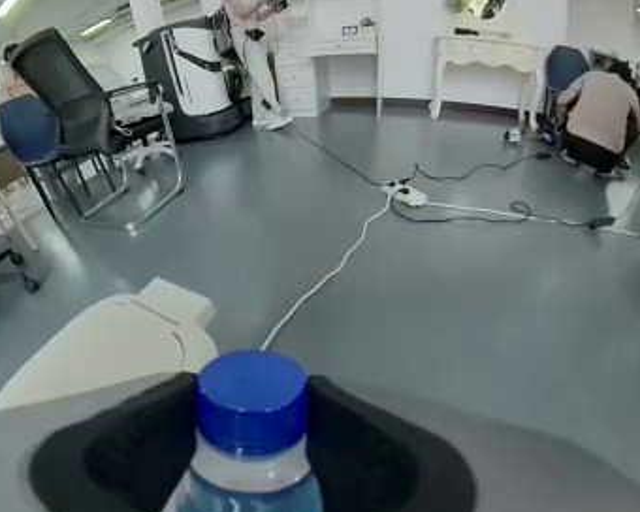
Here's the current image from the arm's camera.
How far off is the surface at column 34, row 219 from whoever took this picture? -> Estimated at 1.4 meters.
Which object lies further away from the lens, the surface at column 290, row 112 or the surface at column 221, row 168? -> My answer is the surface at column 290, row 112.
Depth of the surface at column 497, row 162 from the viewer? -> Roughly 1.7 meters from the viewpoint.
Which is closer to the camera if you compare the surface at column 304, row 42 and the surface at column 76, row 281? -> The surface at column 76, row 281.
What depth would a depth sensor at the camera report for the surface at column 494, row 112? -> 2.7 meters or so.
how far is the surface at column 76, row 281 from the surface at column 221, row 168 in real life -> Looks like 1.2 meters.
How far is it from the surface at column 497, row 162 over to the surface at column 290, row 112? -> About 2.0 meters, straight-line.
